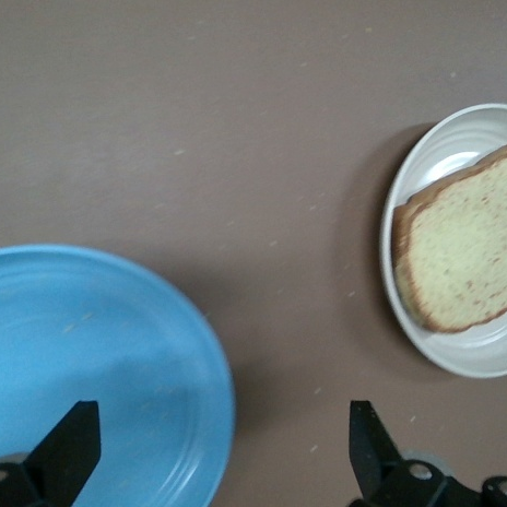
Query: How much more must the gripper move forward for its fingers to be level with the plate at [497, 348] (inches)? Digits only.
Result: 6
Query: For the gripper to line up with the slice, what vertical move in the gripper frame is needed (inches)? Digits only. Positive means down.
Result: -2
Query: What is the depth value of the slice (inches)? Digits only.
Result: 12
Query: For the slice, what's the left/right correction for the gripper (inches)? Digits only. Use signs: + is right.
Result: 7
Query: Lateral offset, tool tip to the plate at [497, 348] (inches)? Digits only. Count right as positive.
Result: 8
